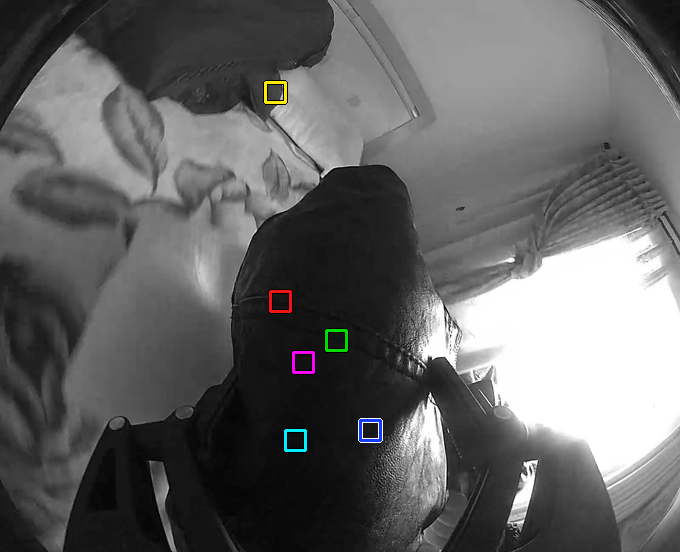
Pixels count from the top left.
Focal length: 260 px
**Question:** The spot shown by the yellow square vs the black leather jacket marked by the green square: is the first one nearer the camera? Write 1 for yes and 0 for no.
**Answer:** 0

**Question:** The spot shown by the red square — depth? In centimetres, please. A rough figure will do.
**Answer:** 10

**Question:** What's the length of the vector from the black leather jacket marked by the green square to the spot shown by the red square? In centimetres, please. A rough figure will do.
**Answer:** 3

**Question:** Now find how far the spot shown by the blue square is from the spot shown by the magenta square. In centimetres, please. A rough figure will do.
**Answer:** 3

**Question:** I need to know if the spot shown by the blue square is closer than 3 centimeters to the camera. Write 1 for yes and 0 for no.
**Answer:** 0

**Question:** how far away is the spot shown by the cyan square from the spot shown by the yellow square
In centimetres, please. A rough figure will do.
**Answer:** 75

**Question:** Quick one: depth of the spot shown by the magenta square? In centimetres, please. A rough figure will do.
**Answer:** 9

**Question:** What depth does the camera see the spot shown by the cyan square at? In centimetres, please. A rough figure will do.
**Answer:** 8

